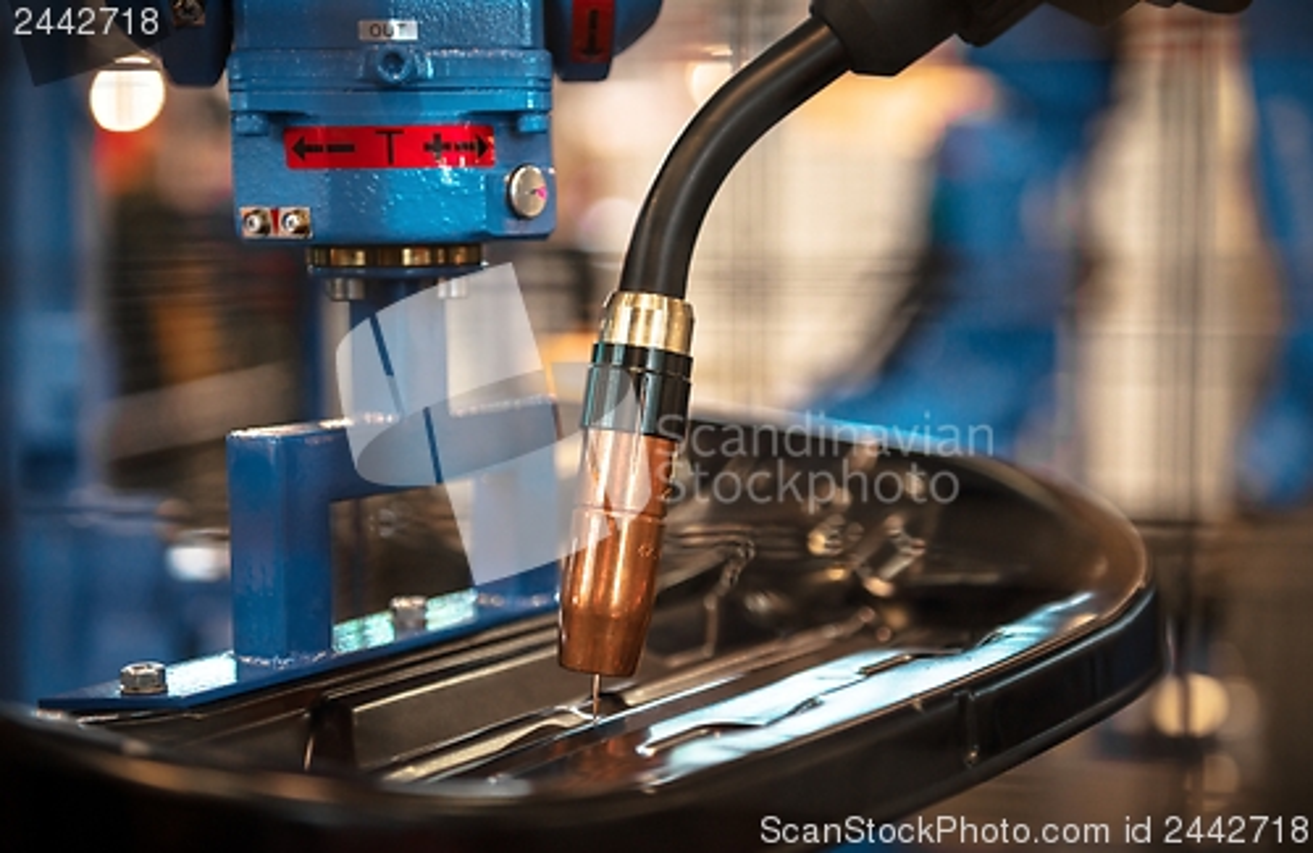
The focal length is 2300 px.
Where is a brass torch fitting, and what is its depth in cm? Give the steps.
Position in the image: (623, 481)
Edge pixels: (597, 673), (652, 295)
Size in the image = sqrt((652 - 597)**2 + (673 - 295)**2) = 382 px
Physical size ~ 10.5 cm
Distance from the camera = focal length * physical size / size in the image = 2300 * 10.5 / 382 = 63.2 cm
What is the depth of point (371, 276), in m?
0.79
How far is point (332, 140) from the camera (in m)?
0.76
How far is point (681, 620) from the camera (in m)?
0.87
